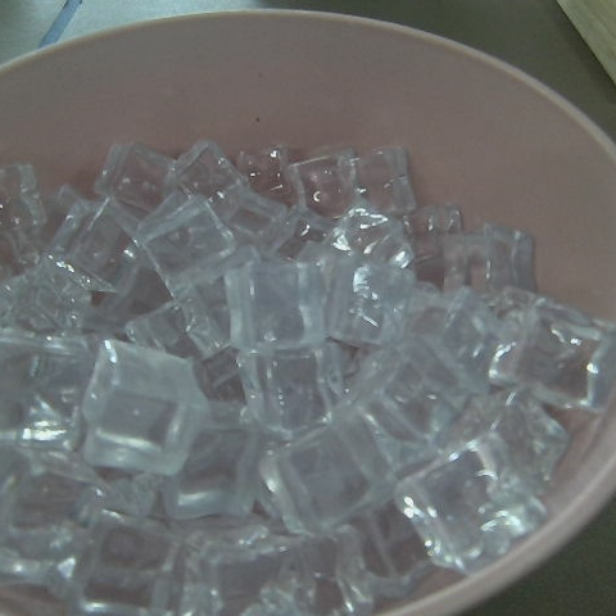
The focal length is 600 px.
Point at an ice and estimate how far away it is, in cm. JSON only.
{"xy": [144, 403], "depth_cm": 12.9}
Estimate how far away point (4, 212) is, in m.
0.174
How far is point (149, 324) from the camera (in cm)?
16.6
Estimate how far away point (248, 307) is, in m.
0.154
